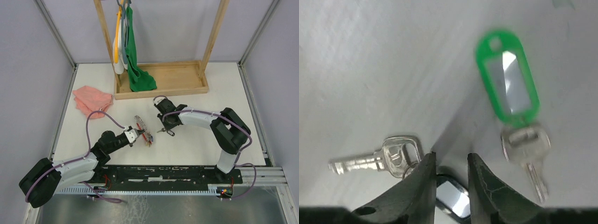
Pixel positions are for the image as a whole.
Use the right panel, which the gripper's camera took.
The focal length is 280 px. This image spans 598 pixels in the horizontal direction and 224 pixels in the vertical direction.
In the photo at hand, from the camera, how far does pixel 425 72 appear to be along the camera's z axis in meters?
0.132

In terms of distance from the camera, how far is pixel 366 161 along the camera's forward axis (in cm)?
15.1

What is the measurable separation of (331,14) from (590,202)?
0.173 m

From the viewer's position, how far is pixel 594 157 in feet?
0.491

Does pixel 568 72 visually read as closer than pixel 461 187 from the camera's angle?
Yes

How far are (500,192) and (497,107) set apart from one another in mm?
57

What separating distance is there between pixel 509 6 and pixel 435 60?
41mm

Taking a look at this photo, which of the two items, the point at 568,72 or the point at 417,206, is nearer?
the point at 417,206

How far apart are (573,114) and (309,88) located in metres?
0.132

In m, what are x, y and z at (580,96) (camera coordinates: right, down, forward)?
(0.066, -0.008, 0.136)

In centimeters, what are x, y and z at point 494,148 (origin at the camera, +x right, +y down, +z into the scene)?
(2.5, 2.0, 14.8)

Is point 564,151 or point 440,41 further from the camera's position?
point 564,151

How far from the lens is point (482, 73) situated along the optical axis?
132mm

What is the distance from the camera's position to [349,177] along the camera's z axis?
6.10 inches

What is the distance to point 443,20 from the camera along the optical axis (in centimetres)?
12.3

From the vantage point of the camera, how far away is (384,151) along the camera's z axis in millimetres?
148

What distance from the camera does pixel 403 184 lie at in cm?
9.7
